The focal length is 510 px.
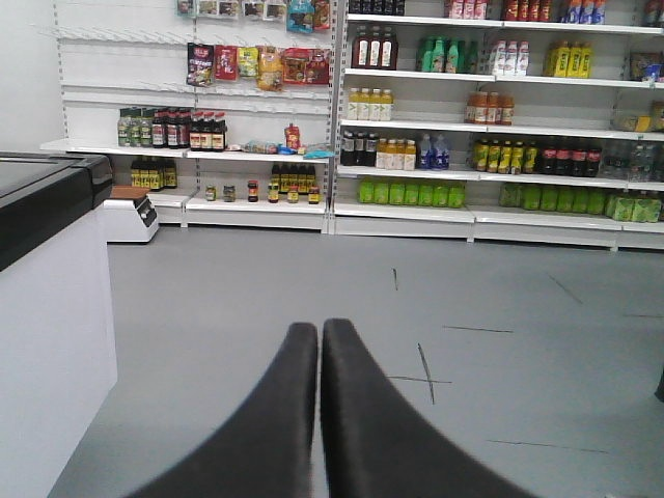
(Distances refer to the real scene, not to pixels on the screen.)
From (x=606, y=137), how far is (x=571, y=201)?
45.9cm

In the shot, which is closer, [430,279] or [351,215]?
[430,279]

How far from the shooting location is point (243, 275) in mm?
2521

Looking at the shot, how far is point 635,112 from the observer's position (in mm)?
3301

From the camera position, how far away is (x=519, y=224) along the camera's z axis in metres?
3.174

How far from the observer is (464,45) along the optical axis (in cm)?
319.3

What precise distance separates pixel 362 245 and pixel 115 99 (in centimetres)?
186.9

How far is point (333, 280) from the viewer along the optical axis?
252.0 centimetres

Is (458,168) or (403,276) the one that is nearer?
(403,276)

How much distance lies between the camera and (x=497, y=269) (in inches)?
110.06

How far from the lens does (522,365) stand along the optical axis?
6.141 feet

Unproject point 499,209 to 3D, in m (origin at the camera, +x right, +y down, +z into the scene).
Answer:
(1.186, -0.116, 3.423)

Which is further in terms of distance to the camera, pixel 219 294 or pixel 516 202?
pixel 516 202

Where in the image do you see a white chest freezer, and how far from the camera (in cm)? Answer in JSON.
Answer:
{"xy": [47, 312], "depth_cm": 80.6}

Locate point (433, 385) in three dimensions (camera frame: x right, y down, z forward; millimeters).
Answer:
(376, 531, 1726)

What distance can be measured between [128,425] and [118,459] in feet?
0.424

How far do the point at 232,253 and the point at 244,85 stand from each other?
3.840 feet

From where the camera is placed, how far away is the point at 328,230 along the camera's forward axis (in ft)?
10.545
